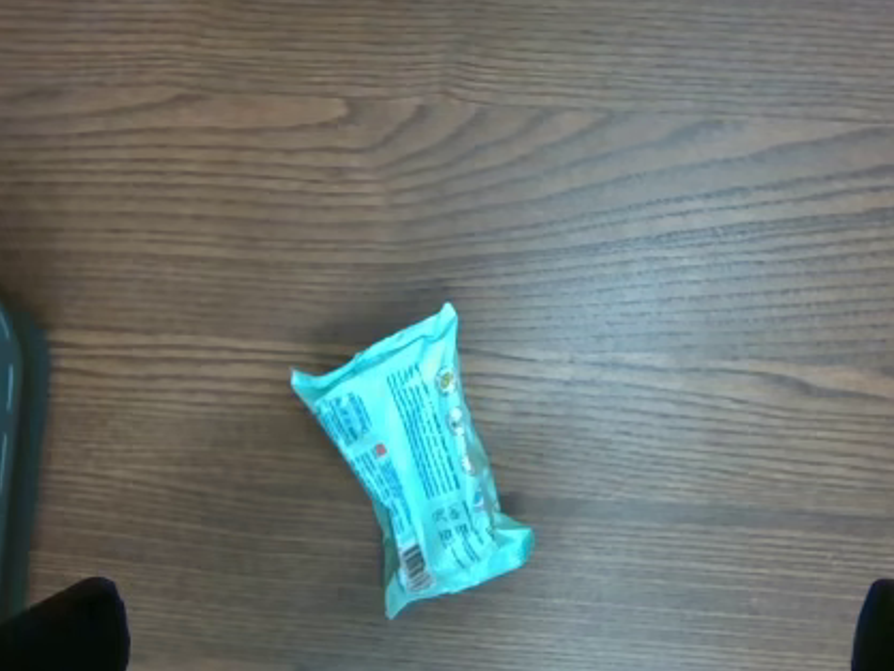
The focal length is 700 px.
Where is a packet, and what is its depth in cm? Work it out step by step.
Location: (386, 404)
Edge pixels: (372, 346), (472, 587)
Apparent span = sqrt((472 - 372)^2 + (587 - 346)^2) = 261 px
Physical span: about 11.9 cm
Depth = focal length * physical span / apparent span = 700 * 11.9 / 261 = 31.9 cm
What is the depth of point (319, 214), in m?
0.346
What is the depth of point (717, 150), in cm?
34.3
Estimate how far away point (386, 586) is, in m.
0.327
